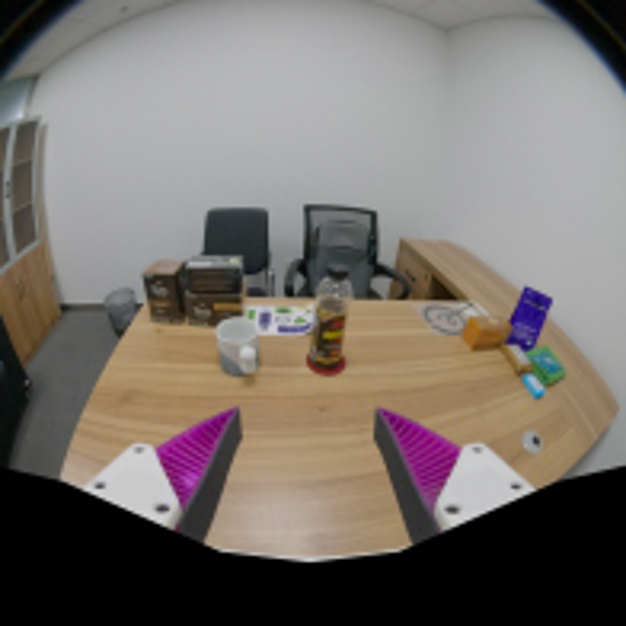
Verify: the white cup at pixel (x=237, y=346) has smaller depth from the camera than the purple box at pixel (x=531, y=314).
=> yes
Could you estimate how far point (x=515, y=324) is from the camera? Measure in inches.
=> Its depth is about 27.8 inches.
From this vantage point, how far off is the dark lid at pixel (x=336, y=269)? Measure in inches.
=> Its depth is about 19.6 inches.
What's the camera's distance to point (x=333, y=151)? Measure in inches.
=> I'd say 62.2 inches.
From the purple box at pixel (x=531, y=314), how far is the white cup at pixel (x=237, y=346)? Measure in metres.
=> Around 0.851 metres.
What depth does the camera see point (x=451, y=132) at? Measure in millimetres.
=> 1490 millimetres.
